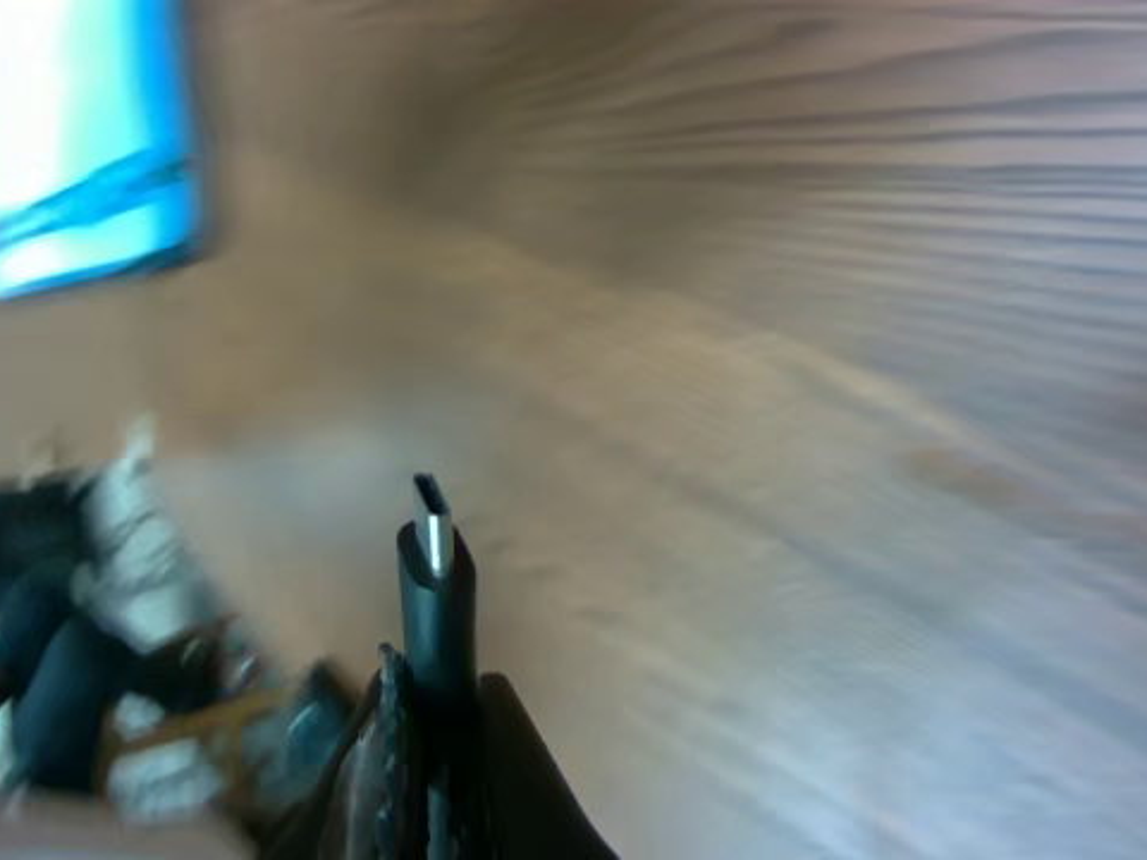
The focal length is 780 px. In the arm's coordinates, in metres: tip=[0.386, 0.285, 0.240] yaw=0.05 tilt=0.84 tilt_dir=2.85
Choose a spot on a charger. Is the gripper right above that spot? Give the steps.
Charger: at (440, 607)
Where the gripper would land: (993, 444)
Error right in the picture ≈ 0.005 m (measured parallel to the ground, though from here the point appears left of the landing spot)
Error up in the picture ≈ 0.018 m (measured parallel to the ground, though from here the point appears below the landing spot)
Picture right, in the arm's axes = (cos(yaw), sin(yaw)) = (cos(0.05), sin(0.05)) = (0.999, 0.050)
Picture up, in the arm's axes = (-sin(yaw), cos(yaw)) = (-0.050, 0.999)
Move = error right × picture right + error up × picture up = 0.005 × (0.999, 0.050) + 0.018 × (-0.050, 0.999) = (0.004, 0.018) m
New position = tip + move = (0.386, 0.285) + (0.004, 0.018) = (0.390, 0.303) m
Distance to move = √(0.004² + 0.018²) = 0.018 m
Lined up (within 0.02 m)? 0.018 < 0.02, so yes
